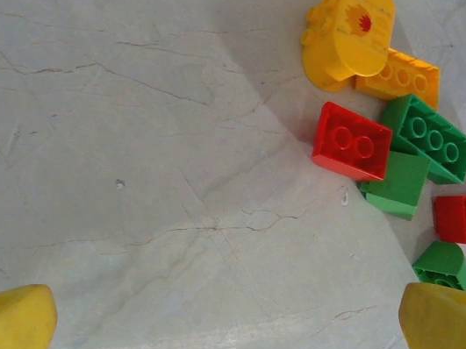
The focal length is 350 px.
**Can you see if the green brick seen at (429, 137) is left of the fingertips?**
No

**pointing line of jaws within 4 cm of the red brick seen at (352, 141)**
No

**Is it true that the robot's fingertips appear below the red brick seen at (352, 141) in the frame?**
Yes.

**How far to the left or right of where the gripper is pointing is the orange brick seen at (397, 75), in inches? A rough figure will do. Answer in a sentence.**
The off-center distance of the orange brick seen at (397, 75) from the gripper centerline is 5 in to the right.

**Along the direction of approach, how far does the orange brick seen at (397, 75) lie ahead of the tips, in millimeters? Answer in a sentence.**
Measured along the approach axis, the fingertips are short of the orange brick seen at (397, 75) by 166 mm.

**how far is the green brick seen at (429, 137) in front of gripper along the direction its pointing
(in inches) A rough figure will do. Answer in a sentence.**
For the fingertips to be even with the green brick seen at (429, 137), the arm must advance 6 in.

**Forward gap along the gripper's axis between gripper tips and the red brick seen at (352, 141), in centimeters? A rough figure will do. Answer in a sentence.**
Projected onto the approach axis, the distance from the fingertips to the red brick seen at (352, 141) comes to 12 cm.

